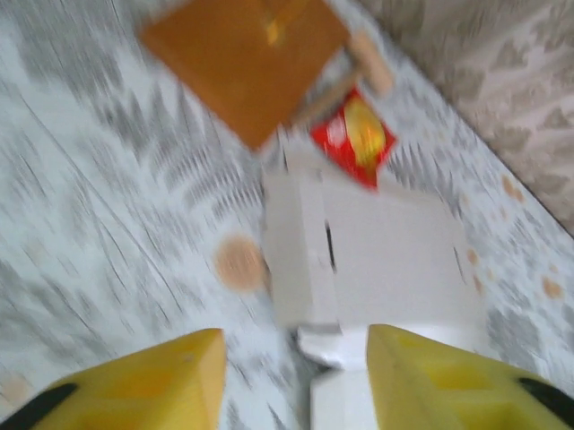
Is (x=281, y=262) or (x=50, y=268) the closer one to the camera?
(x=50, y=268)

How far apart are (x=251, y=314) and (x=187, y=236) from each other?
2.82 inches

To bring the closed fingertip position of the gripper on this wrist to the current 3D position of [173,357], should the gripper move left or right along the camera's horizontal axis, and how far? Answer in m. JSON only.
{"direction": "left", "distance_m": 0.027}

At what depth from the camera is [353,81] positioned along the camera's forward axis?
376 millimetres

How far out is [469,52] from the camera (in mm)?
475

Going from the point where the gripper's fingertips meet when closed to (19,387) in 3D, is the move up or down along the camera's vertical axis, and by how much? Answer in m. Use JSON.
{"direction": "down", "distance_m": 0.049}

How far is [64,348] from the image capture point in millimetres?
182

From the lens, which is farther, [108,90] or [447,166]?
[447,166]

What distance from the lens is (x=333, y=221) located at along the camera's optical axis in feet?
1.058

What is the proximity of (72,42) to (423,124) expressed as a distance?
405 mm

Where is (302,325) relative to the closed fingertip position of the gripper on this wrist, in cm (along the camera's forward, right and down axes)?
(17.9, 0.8, 5.2)

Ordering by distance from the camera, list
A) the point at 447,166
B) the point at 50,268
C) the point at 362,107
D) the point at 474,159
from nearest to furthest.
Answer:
the point at 50,268
the point at 362,107
the point at 447,166
the point at 474,159

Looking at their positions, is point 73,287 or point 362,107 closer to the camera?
point 73,287

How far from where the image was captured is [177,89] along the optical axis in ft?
0.855

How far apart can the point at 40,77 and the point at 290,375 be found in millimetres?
256

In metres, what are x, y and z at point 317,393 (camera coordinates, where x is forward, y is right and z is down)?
(0.265, 0.021, 0.136)

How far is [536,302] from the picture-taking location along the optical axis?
54.2cm

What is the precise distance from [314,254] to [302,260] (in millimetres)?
14

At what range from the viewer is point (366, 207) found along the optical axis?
0.355m

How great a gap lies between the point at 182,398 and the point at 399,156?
0.397 metres

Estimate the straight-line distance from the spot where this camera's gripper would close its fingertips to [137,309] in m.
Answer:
0.148

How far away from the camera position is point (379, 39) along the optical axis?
0.459 meters

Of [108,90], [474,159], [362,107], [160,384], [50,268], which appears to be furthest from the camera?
[474,159]

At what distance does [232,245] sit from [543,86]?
504mm

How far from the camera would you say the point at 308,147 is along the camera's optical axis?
0.328m

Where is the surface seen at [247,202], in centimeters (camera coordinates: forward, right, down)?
(27.2, -3.3, -1.0)

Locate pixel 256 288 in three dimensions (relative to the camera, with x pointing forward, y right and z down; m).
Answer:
(0.258, -0.024, 0.054)
